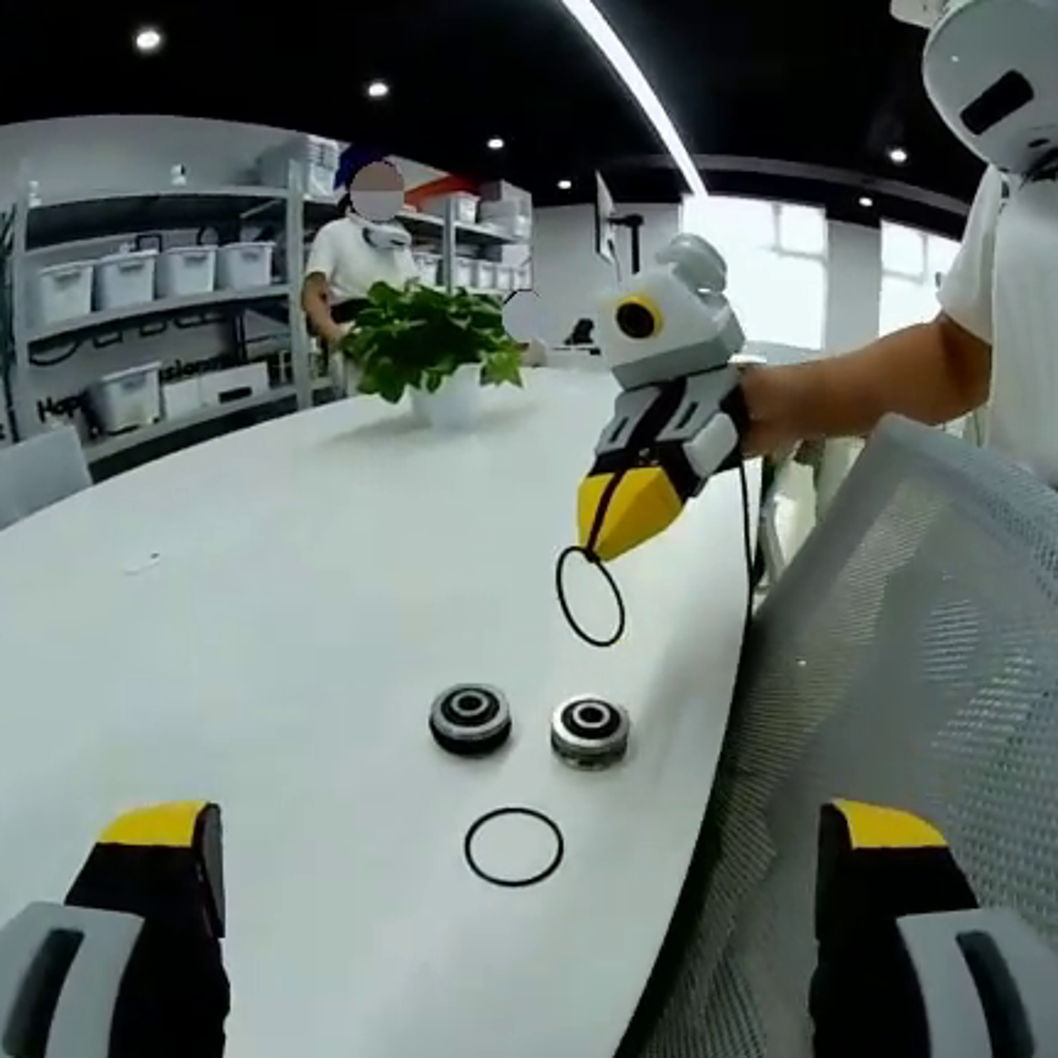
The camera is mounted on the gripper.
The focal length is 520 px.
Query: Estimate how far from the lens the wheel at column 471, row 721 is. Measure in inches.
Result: 10.4 inches
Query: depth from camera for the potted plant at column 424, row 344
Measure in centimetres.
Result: 88.0 centimetres
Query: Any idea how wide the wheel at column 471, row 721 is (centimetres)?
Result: 4.3 centimetres
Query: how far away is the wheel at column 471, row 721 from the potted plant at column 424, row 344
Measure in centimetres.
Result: 81.9 centimetres
